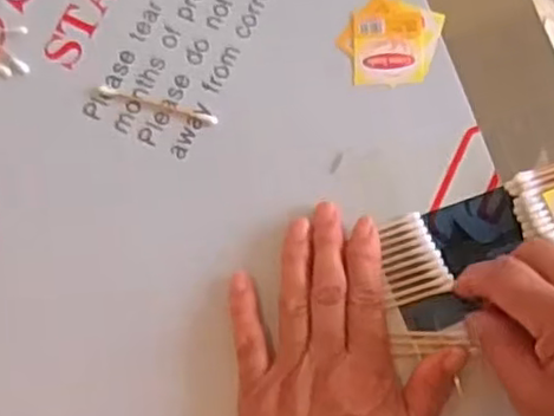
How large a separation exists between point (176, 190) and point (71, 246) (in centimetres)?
6.5

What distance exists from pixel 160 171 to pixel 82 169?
0.045 metres

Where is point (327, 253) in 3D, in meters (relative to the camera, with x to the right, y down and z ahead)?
(0.027, 0.024, 0.411)

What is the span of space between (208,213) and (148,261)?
0.138ft

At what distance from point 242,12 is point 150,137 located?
90 mm

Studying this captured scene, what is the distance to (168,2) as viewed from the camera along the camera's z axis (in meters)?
0.468

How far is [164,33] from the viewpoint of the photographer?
1.523ft

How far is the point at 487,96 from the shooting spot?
1.404 feet

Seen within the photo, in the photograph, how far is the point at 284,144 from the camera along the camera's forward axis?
440mm

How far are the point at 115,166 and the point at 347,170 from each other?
13.1 centimetres

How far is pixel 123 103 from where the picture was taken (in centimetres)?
46.1

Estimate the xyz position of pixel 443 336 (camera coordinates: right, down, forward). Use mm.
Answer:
(86, 66, 400)

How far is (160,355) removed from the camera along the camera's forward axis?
0.434 meters

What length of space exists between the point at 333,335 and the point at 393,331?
0.039 metres

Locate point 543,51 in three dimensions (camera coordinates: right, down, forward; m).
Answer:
(0.152, -0.089, 0.426)

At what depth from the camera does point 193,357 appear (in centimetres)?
42.9

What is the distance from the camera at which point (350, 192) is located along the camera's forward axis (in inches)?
16.90

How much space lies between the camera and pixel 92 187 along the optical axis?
455mm
